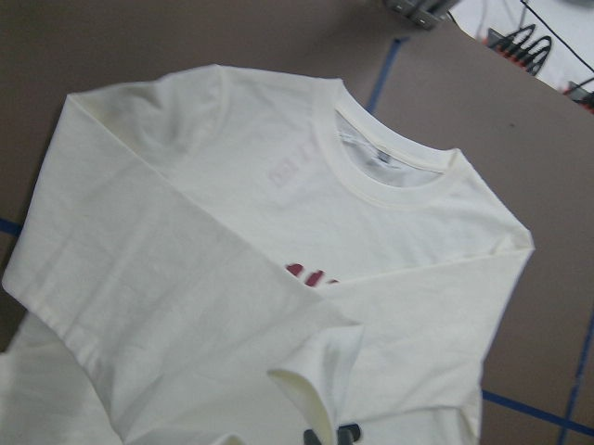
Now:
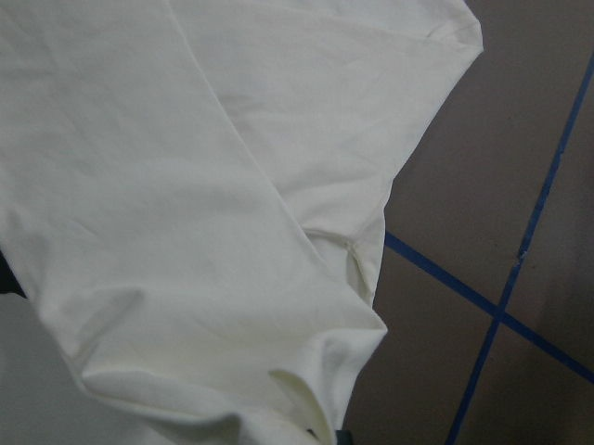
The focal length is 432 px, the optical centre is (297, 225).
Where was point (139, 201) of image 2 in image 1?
hidden
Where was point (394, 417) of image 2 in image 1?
out of view
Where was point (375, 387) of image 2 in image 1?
out of view
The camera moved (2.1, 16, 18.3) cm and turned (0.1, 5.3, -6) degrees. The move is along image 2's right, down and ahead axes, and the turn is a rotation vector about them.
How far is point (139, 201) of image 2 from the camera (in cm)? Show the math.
Match in image 1: hidden, so can't triangulate
Depth ≈ 23.6 cm
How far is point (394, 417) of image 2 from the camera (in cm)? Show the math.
Match in image 1: out of view, so can't triangulate
Depth ≈ 33.5 cm
